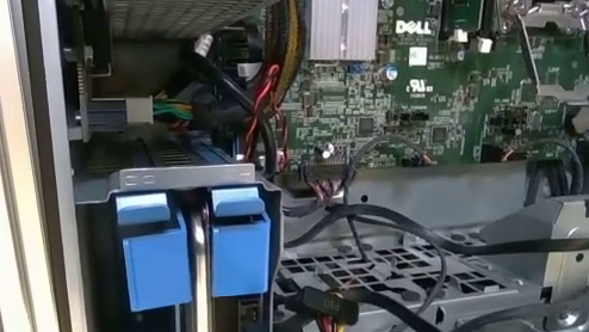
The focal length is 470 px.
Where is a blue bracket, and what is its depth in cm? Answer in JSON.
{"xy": [241, 227], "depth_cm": 16.2}
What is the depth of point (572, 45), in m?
0.342
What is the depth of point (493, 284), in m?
0.284
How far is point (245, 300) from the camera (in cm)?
17.4
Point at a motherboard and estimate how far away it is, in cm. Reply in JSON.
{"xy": [460, 96], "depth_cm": 32.9}
